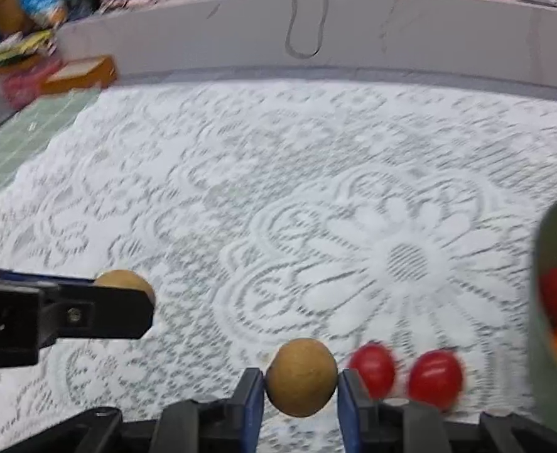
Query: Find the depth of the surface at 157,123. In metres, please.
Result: 0.549
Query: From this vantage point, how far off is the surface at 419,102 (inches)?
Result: 20.0
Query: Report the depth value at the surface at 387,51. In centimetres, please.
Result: 162.8
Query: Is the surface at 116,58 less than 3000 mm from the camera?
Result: Yes.
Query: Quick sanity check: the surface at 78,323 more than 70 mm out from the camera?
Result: Yes.
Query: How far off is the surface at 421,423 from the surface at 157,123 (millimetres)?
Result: 521
